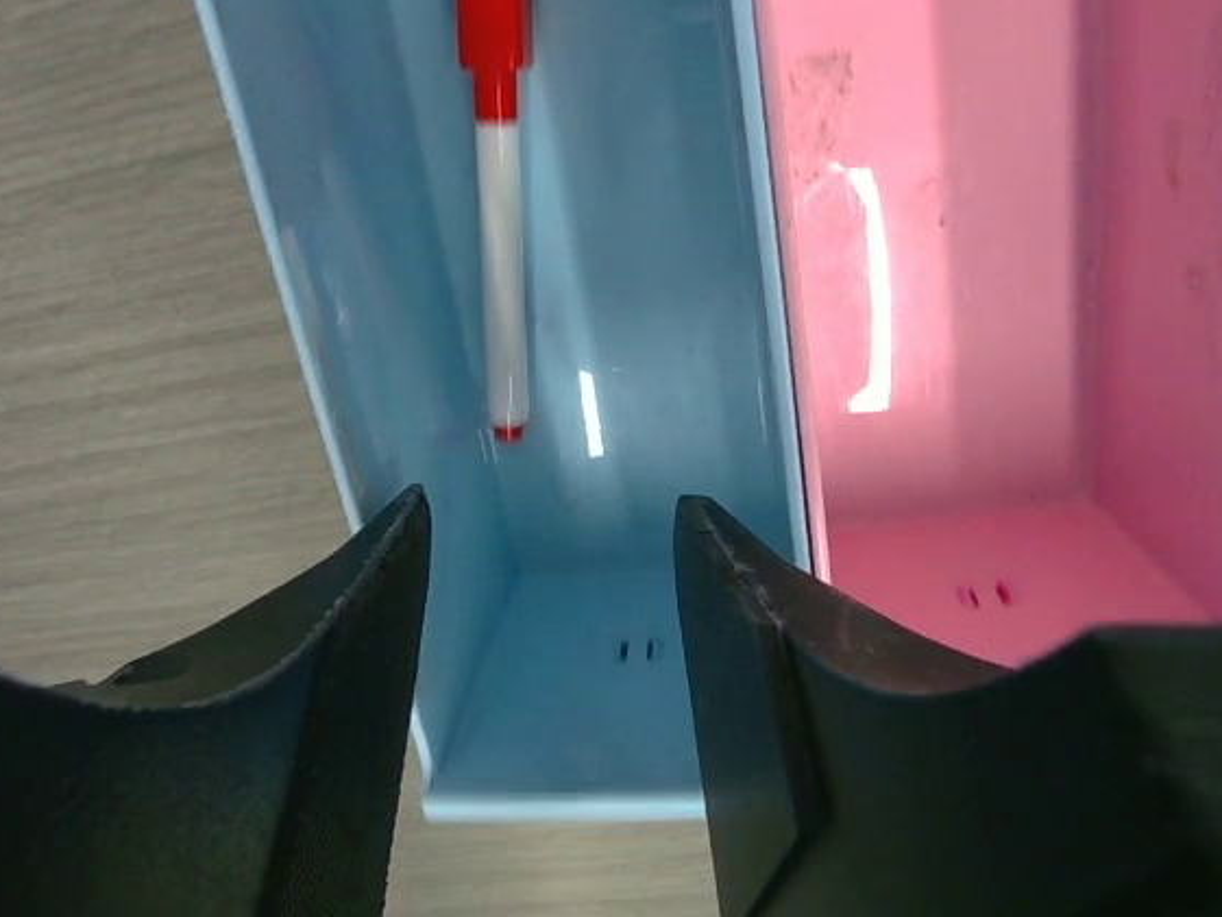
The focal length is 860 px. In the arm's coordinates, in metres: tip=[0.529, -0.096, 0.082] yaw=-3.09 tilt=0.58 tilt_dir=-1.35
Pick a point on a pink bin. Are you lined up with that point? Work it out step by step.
Pink bin: pixel (1020, 62)
Going straight down, the gripper lands at: (588, 401)
Offset right in the picture ~ 0.086 m
Offset up in the picture ~ 0.077 m
Picture right, in the arm's axes = (cos(yaw), sin(yaw)) = (cos(-3.09), sin(-3.09)) = (-0.999, -0.052)
Picture up, in the arm's axes = (-sin(yaw), cos(yaw)) = (0.052, -0.999)
Move = offset right * picture right + offset up * picture up = 0.086 * (-0.999, -0.052) + 0.077 * (0.052, -0.999) = (-0.082, -0.081) m
New position = tip + move = (0.529, -0.096) + (-0.082, -0.081) = (0.447, -0.177) m
Distance to move = sqrt((-0.082)**2 + (-0.081)**2) = 0.115 m
Lined up (within 0.02 m)? 0.115 >= 0.02, so no
